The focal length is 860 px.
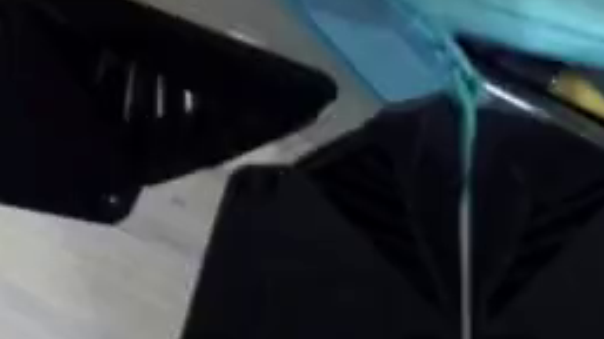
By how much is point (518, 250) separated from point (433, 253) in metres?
0.015

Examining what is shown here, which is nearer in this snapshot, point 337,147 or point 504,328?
point 504,328

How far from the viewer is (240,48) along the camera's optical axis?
0.667ft

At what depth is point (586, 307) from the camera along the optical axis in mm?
131

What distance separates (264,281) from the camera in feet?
0.492

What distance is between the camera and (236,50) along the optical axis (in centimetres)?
20.2

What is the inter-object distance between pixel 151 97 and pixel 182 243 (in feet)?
0.519

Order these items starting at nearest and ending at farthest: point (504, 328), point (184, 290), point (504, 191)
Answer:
point (504, 328)
point (504, 191)
point (184, 290)

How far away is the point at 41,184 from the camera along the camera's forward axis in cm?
19.0

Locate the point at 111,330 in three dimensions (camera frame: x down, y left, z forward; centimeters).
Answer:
(6.1, 7.2, 36.6)

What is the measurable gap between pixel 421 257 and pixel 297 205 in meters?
0.026

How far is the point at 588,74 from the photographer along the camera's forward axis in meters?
0.271

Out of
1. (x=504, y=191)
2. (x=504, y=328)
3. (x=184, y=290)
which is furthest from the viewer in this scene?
(x=184, y=290)

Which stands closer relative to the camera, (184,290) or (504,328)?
(504,328)

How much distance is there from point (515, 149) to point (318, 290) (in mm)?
54

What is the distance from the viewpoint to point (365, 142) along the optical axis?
0.178 metres

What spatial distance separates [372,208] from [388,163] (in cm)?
1.2

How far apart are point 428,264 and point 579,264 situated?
0.085 ft

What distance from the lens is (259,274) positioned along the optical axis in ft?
0.496

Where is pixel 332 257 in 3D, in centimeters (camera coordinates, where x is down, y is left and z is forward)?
(1.5, -0.6, 15.1)

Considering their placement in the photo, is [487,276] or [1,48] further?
[1,48]

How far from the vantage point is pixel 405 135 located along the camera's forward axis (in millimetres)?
179

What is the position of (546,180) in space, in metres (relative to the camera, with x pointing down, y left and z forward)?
(0.003, -0.048, 0.166)
